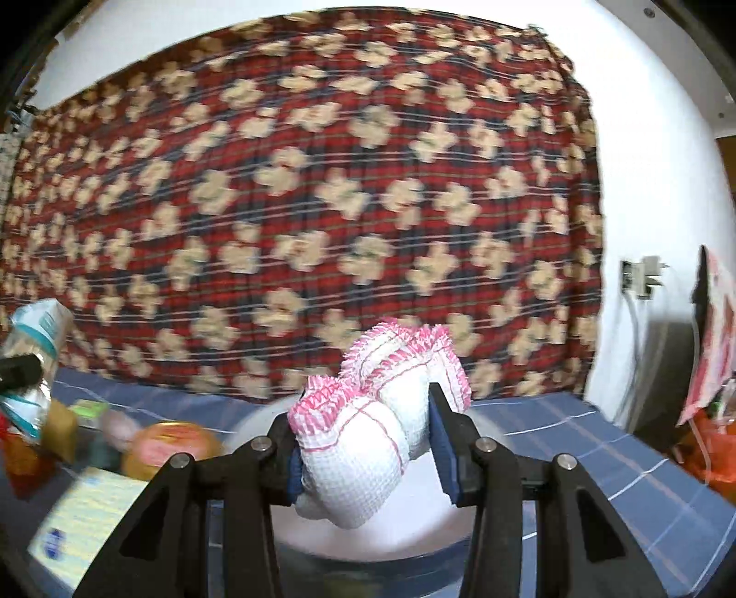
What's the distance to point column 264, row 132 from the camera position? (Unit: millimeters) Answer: 343mm
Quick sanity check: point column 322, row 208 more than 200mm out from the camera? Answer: Yes
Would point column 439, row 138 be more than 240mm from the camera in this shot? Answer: Yes
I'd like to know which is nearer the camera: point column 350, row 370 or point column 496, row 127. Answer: Point column 350, row 370
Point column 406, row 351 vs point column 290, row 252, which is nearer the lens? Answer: Point column 406, row 351
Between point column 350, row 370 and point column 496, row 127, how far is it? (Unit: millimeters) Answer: 526mm
